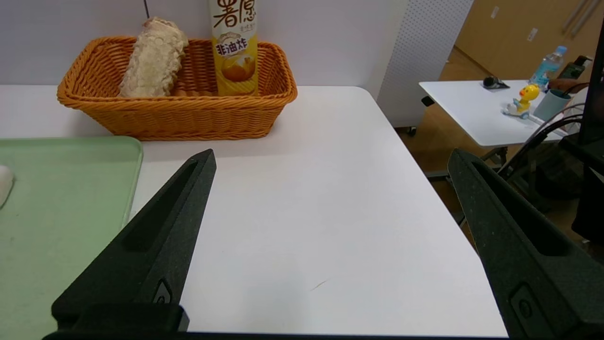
The spot at pixel [91, 86] is how far from the camera? Give it in centimetres. Round it. Around 42cm
Give me the range from the camera to the spot at pixel [296, 61]. Give it in centimetres. Round it. Around 58cm
What distance is the spot at pixel [397, 298] from the camera at? Give it in centimetres. Round it. Around 32cm
From this vantage point, how far off is the spot at pixel [544, 92]? Give it in centimetres. Round it. Around 131cm
Pick the nearer of the spot at pixel [343, 125] and the spot at pixel [511, 243]. The spot at pixel [511, 243]
Please tell me the depth of the spot at pixel [246, 150] as seen from the camera. Give it in centimetres. Round it. Around 46cm
The spot at pixel [296, 61] is how far from the spot at pixel [91, 86]? Give it in centimetres. Round it. Around 34cm
What distance separates the spot at pixel [511, 243] from the spot at pixel [397, 298]? Give it in centimetres. Round it. Around 26cm
